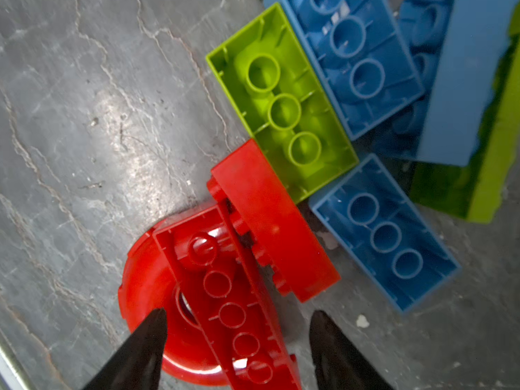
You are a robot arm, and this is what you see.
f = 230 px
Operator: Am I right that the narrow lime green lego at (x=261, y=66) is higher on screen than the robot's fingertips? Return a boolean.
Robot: True
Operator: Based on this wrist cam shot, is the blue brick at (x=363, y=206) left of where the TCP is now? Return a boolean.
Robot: False
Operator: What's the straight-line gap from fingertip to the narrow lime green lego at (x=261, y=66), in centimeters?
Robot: ~9.5cm
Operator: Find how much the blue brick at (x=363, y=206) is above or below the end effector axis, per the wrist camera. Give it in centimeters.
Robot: 3.4cm up
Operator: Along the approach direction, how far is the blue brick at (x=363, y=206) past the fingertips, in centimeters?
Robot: ~2.5cm
